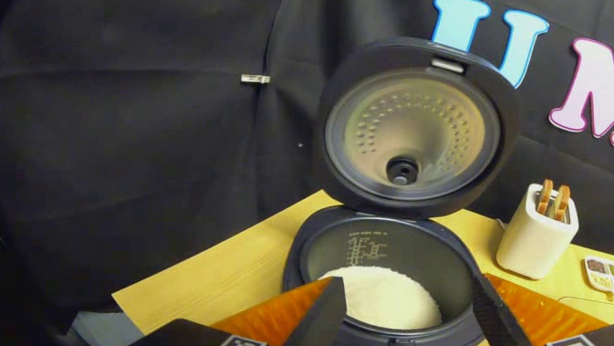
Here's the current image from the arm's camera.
Of point 481,43 and the open rice cooker at 383,297, the one farther from the camera is point 481,43.
From the lens, point 493,38 is about 583 millimeters away.
From the camera, point 493,89 is more distant than point 307,309 by 108 millimeters.
The open rice cooker at 383,297 and point 346,204 are 156 millimeters apart.
Out of point 346,204 and point 571,243, the one further from the camera is point 571,243.
